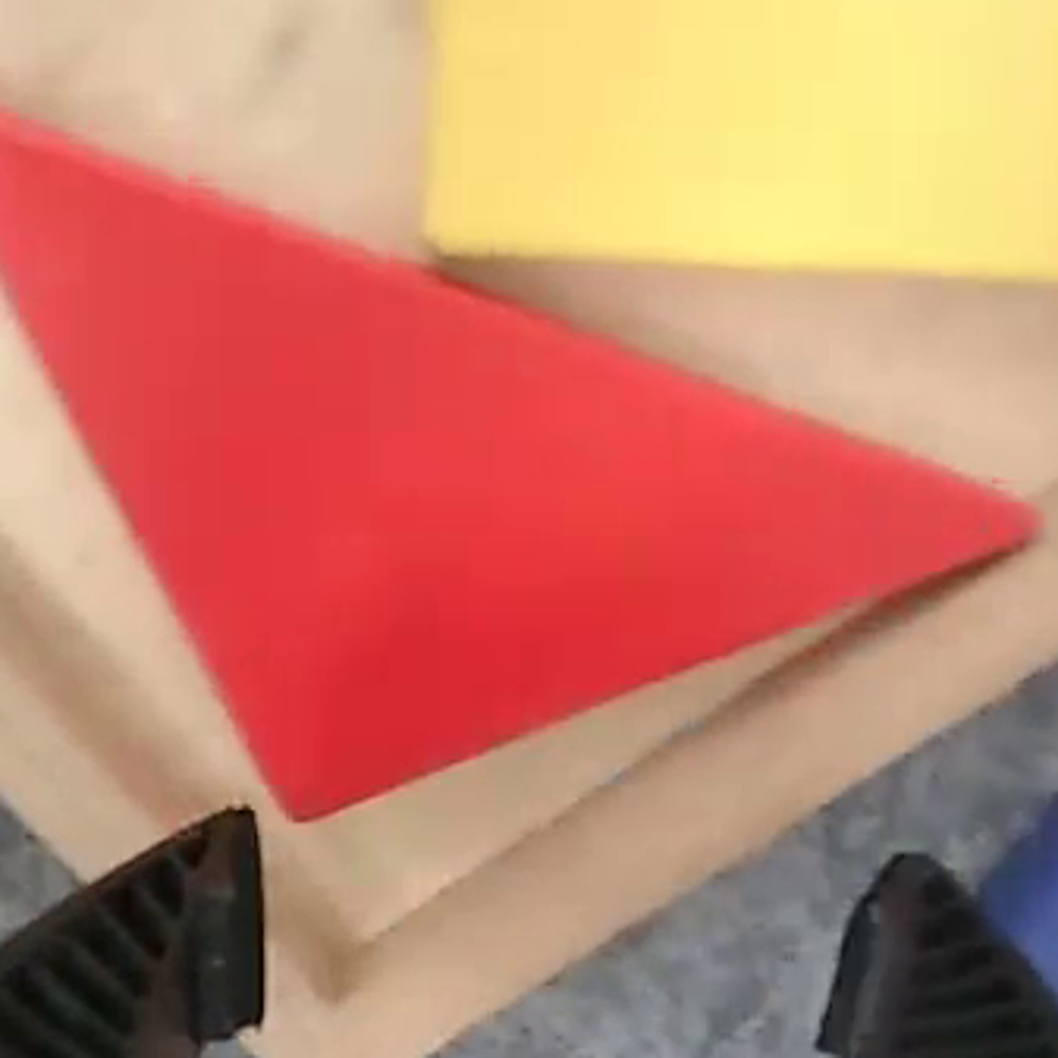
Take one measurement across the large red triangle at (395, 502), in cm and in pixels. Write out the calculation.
Actual size ≈ 4.8 cm
Opposite edges: (280, 804), (475, 294)
Apparent size = √((475 − 280)² + (804 − 294)²) = 546 px
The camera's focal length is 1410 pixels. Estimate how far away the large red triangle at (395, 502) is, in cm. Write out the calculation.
Depth = focal length × actual size / apparent size = 1410 × 4.8 / 546 = 12.4 cm
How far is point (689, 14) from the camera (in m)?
0.105
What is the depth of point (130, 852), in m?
0.130
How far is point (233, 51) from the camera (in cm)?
11.2
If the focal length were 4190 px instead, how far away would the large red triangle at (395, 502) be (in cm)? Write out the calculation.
Depth = focal length × actual size / apparent size = 4190 × 4.8 / 546 = 36.8 cm
